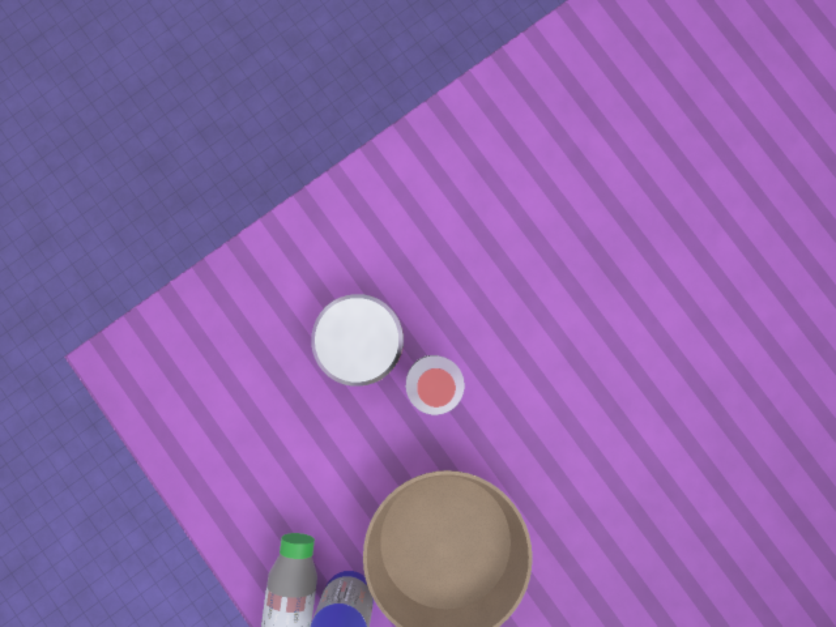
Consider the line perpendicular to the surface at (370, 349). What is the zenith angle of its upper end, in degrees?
0
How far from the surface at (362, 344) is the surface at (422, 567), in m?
0.219
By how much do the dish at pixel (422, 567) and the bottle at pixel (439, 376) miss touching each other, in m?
0.054
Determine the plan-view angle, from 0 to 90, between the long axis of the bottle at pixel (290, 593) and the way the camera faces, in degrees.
7
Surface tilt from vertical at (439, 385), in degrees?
90
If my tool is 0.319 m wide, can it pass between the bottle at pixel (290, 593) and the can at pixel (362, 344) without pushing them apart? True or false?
False
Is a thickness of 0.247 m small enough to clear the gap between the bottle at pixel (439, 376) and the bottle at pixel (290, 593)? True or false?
False
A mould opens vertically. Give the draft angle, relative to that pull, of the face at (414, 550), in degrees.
90
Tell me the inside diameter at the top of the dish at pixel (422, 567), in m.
0.143
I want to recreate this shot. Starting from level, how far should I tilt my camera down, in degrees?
86
